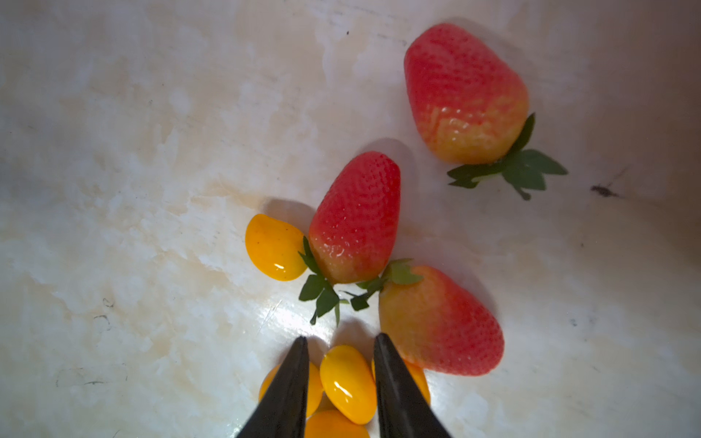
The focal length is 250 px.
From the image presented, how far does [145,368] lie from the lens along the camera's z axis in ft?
0.553

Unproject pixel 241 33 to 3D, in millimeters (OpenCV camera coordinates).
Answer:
(-59, -98, 144)

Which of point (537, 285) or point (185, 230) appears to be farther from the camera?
point (185, 230)

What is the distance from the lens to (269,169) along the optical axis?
0.474 feet

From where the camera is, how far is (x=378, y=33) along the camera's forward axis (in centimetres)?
13.0

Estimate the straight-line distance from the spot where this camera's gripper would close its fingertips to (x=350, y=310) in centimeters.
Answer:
4.4

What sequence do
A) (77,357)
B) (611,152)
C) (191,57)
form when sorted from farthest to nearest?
(77,357)
(191,57)
(611,152)

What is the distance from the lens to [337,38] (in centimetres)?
13.4

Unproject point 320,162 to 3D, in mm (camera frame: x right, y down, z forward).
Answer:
(-12, -26, 139)

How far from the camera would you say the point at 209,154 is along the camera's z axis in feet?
0.497

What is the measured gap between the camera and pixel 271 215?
0.476 ft

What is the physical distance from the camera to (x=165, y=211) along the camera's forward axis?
160 millimetres

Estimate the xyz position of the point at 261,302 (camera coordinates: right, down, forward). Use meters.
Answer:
(-0.049, 0.051, 0.149)

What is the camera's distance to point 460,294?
11.0 centimetres

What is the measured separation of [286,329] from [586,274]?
6.20 inches

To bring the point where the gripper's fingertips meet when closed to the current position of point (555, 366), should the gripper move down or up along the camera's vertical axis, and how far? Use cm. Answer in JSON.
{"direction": "down", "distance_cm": 2.0}

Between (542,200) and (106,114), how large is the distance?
0.875ft

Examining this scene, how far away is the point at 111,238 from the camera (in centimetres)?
16.9

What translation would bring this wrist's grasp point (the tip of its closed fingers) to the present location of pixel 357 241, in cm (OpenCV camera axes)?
(0.6, -3.8, 1.3)

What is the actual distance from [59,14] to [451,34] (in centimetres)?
25.8

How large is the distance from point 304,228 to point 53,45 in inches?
8.58

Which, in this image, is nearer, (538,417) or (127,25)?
(538,417)

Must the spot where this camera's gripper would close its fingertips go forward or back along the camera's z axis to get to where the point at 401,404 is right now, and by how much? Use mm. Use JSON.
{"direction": "back", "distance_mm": 32}

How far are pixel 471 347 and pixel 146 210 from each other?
20.1cm

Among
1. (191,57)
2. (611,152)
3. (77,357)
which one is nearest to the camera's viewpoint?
(611,152)

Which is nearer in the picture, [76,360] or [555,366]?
[555,366]

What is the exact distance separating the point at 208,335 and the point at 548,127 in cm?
22.0
